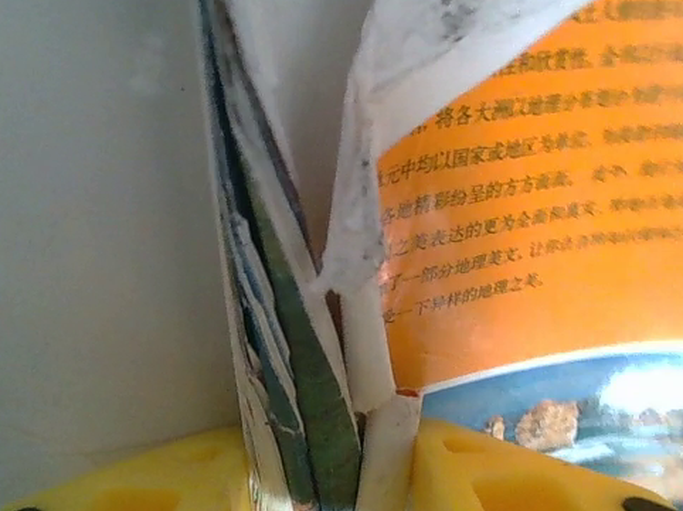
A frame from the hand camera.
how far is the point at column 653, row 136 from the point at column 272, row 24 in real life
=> 57 mm
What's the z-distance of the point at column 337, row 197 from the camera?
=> 63 mm
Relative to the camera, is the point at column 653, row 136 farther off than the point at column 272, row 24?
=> Yes
